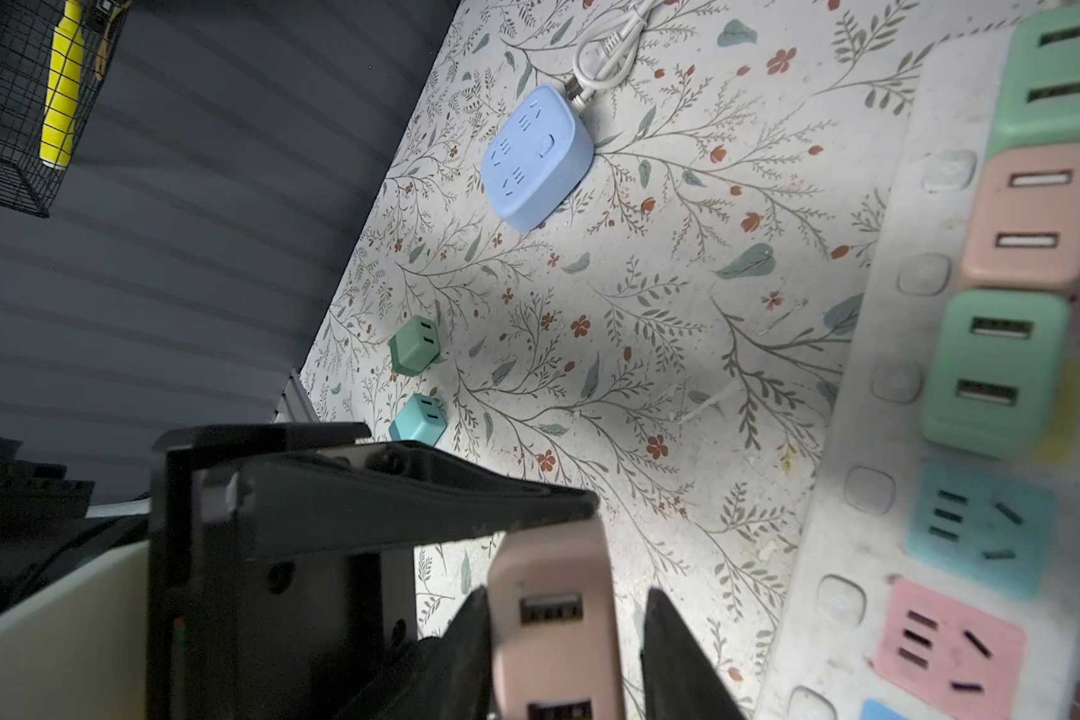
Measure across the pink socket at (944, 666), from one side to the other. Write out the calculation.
Real size ≈ 3.4 cm
Opposite edges: (929, 704), (970, 606)
Apparent size = √((970 - 929)² + (704 - 606)²) = 106 px
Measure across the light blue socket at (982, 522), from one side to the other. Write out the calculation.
Real size ≈ 3.5 cm
Opposite edges: (966, 578), (997, 475)
Apparent size = √((997 - 966)² + (578 - 475)²) = 108 px
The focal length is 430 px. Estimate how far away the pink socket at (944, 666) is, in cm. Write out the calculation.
Depth = focal length × real size / apparent size = 430 × 3.4 / 106 = 13.8 cm
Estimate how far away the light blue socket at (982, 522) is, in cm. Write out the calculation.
Depth = focal length × real size / apparent size = 430 × 3.5 / 108 = 13.9 cm
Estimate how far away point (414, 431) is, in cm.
38.2
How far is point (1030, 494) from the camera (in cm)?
14.0
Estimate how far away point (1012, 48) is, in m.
0.133
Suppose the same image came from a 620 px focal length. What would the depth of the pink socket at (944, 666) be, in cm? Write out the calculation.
Depth = focal length × real size / apparent size = 620 × 3.4 / 106 = 19.9 cm
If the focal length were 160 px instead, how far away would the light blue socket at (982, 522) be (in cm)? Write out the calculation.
Depth = focal length × real size / apparent size = 160 × 3.5 / 108 = 5.2 cm
